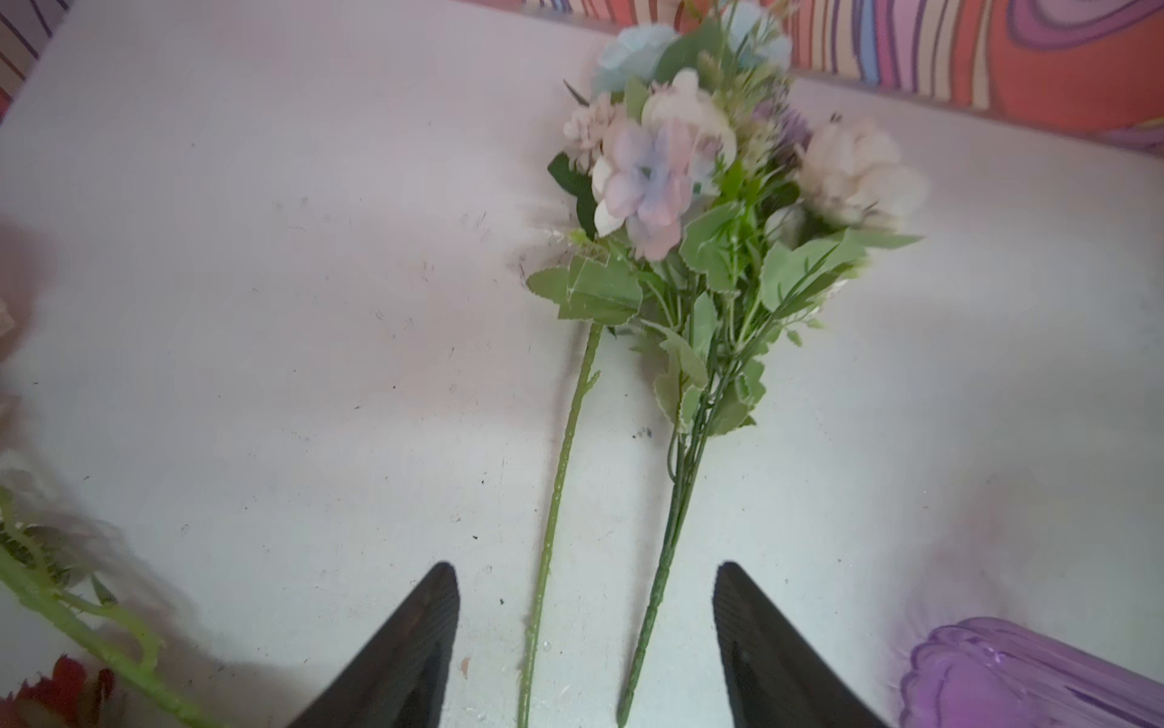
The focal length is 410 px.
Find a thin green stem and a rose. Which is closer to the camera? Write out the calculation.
Thin green stem: at (584, 385), depth ≈ 23.4 cm
Rose: at (858, 185), depth ≈ 16.4 cm
Comparison: 16.4 < 23.4
Closer to the camera: rose
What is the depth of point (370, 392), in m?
0.224
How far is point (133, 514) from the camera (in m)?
0.194
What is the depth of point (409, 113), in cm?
27.9
